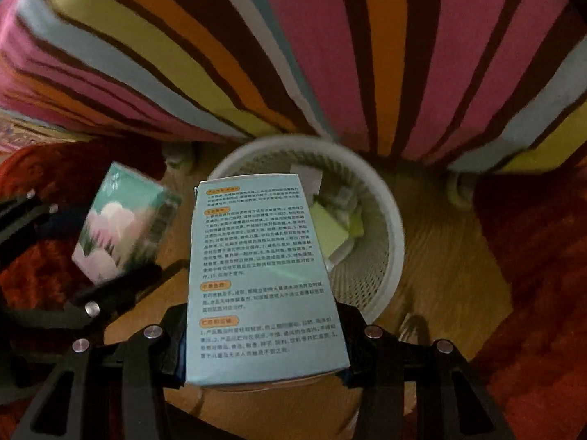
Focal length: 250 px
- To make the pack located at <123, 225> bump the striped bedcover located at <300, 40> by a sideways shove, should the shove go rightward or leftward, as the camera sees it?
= rightward
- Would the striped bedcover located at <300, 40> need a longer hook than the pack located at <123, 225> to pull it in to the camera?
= no
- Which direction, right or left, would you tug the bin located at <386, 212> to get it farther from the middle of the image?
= right
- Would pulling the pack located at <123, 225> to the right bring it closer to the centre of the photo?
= yes
